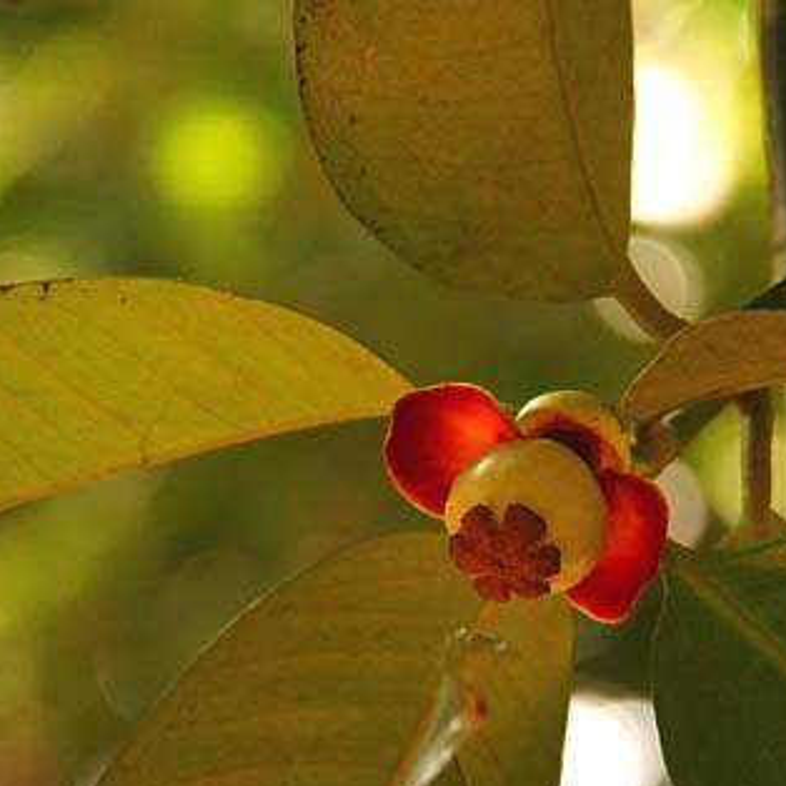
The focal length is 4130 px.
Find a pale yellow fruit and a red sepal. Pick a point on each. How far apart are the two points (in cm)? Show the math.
Pale yellow fruit: pixel (544, 499), depth ≈ 66.4 cm
Red sepal: pixel (624, 549), depth ≈ 68.2 cm
Gap across the image ≈ 1.5 cm
Depth gap = 68.2 - 66.4 = 1.8 cm
Straight-line distance = √(gap across the image² + depth gap²) = √(1.5² + 1.8²) = 2.3 cm
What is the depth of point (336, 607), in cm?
71.2
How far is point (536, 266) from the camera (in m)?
0.687
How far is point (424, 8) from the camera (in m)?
0.662
